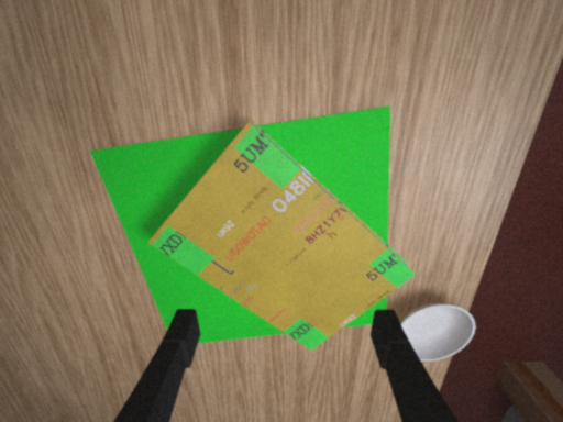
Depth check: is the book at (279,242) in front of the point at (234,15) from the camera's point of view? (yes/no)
No.
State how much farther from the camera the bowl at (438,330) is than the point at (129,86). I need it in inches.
4.6 inches.
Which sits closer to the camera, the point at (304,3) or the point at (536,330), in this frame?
The point at (304,3).
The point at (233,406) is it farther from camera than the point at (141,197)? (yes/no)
Yes.
